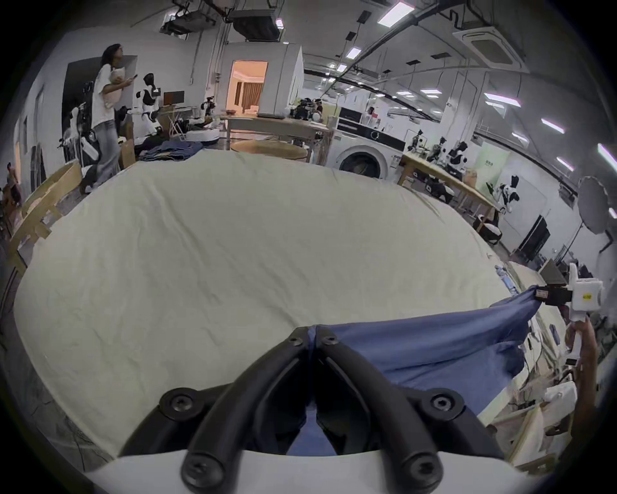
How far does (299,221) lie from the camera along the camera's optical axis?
1.426 feet

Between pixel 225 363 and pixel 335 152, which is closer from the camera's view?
pixel 225 363

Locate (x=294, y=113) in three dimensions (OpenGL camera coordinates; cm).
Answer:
(-20.4, 186.5, -210.2)

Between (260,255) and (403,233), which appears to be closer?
(260,255)

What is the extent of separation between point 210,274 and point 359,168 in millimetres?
1398

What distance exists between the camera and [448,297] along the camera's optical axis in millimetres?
350

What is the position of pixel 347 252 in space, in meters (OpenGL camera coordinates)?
(0.083, -0.011, -0.389)

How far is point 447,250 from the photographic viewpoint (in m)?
0.52

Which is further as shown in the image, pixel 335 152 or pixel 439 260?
pixel 335 152

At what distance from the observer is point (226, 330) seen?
21.1cm

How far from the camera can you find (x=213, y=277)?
0.871ft

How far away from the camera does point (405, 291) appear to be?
337 millimetres

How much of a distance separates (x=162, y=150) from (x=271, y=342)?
937 mm

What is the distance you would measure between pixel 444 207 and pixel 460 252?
56.9 centimetres

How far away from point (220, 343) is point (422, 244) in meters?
0.57

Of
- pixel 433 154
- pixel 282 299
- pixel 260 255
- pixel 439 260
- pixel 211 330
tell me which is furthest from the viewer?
pixel 433 154

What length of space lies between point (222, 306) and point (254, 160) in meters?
0.70

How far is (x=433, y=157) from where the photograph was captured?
13.189 feet

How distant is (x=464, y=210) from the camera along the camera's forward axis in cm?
355.2

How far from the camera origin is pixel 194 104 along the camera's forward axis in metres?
3.34

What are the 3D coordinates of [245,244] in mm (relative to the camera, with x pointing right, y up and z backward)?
(-121, 5, -334)

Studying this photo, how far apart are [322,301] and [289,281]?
6.4cm

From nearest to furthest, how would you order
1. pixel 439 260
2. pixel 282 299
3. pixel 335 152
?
pixel 282 299, pixel 439 260, pixel 335 152
